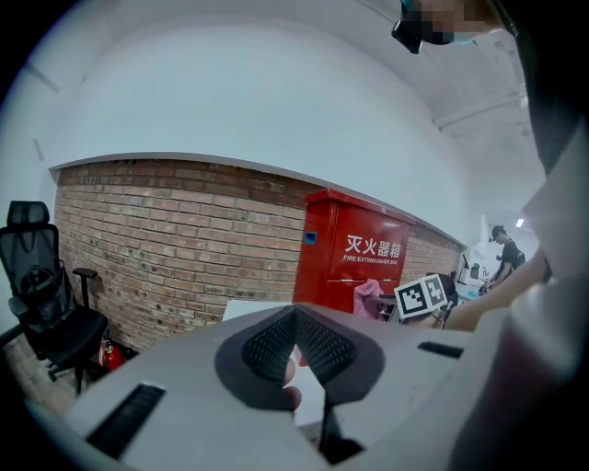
[INFO] pixel <278, 188> camera distance: 0.72 m.
[INFO] 3D dist the box seen at <354, 258> to the cloth seen at <370, 296>: 0.12 m.
[INFO] deeper of the box seen at <354, 258> and pixel <392, 202>: Pixel <392, 202>.
[INFO] the cloth seen at <370, 296> camera distance: 0.34 m.
